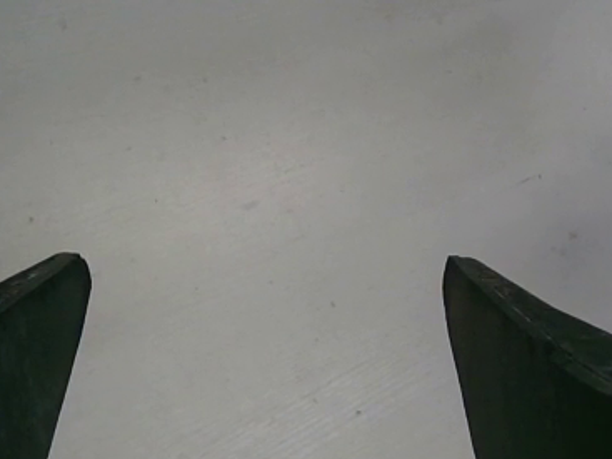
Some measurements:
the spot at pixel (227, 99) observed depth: 0.404 metres
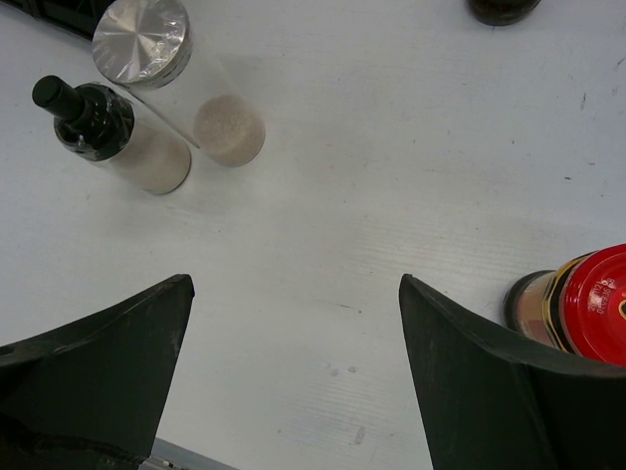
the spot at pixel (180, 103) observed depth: 0.273 metres
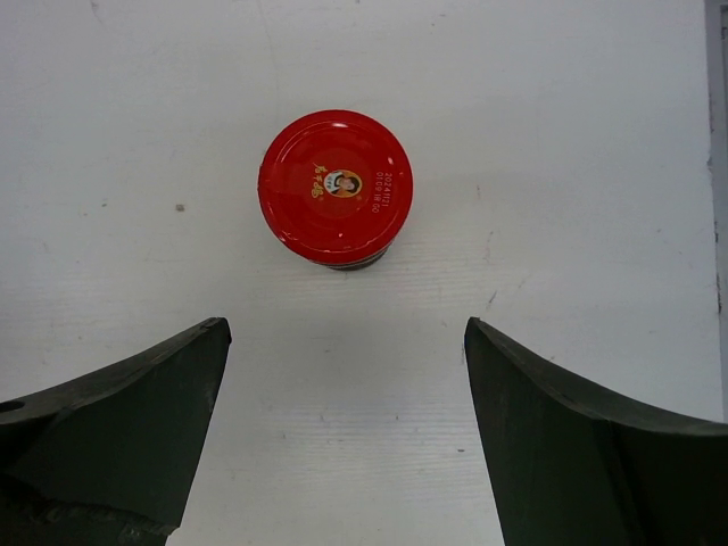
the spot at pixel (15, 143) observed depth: 0.322 metres
